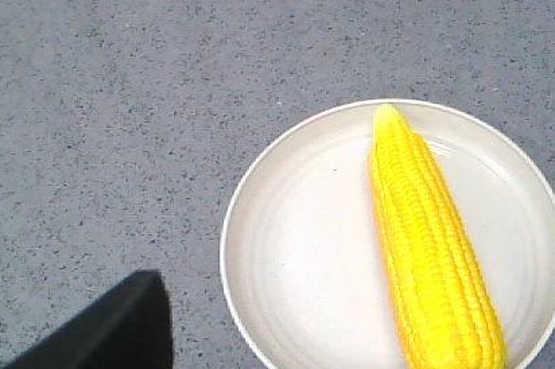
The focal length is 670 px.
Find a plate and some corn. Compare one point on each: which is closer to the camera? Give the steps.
Plate: pixel (303, 279), depth ~ 38.2 cm
Corn: pixel (447, 322), depth ~ 31.9 cm
Depths: 31.9 < 38.2
Closer to the camera: corn
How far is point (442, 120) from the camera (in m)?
0.430
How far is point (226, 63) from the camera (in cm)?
49.0
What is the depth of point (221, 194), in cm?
42.5
